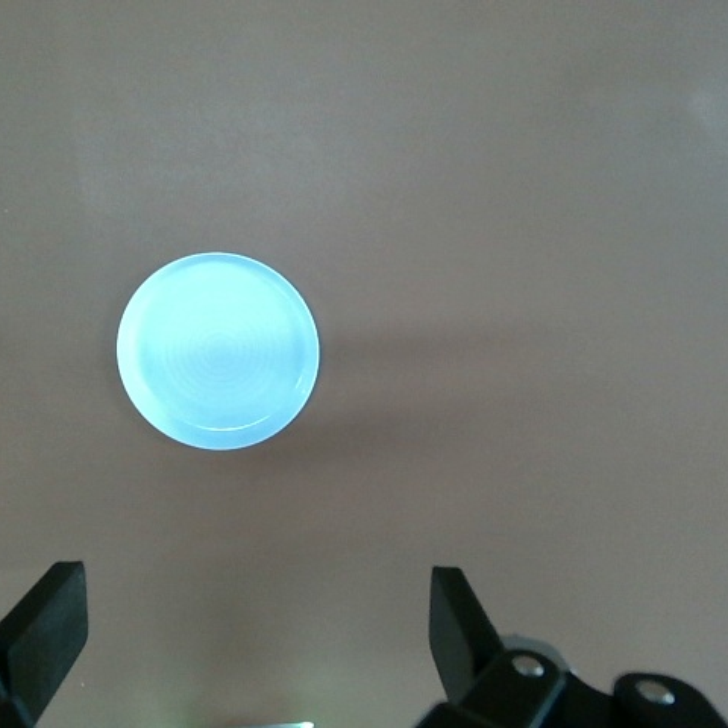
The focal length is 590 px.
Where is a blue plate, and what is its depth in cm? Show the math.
Pixel: (216, 349)
Opposite edges: (117, 351), (320, 351)
Apparent size = 320 - 117 = 203 px
True size: about 18.6 cm
Depth = focal length * true size / apparent size = 590 * 18.6 / 203 = 54.1 cm
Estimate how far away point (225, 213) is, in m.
0.528
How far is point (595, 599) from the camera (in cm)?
62.8
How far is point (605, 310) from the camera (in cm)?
56.1
